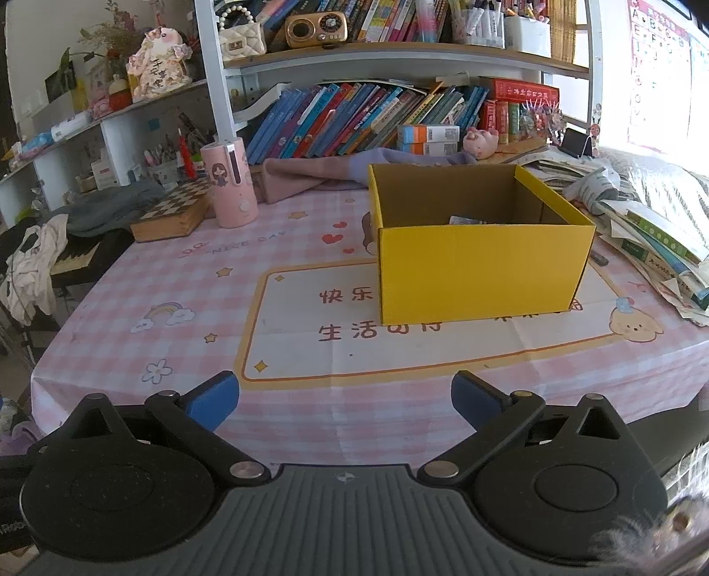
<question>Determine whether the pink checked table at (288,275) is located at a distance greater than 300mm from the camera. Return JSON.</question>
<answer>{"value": true}</answer>
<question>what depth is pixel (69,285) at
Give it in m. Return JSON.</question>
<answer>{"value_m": 0.578}</answer>
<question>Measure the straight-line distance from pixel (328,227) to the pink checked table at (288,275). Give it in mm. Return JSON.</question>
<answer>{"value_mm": 145}</answer>
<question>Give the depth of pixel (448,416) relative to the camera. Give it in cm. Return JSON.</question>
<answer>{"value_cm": 28.4}</answer>
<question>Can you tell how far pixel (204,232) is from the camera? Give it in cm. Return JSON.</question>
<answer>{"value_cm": 60.2}</answer>
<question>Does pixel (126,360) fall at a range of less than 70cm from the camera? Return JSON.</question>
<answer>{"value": true}</answer>
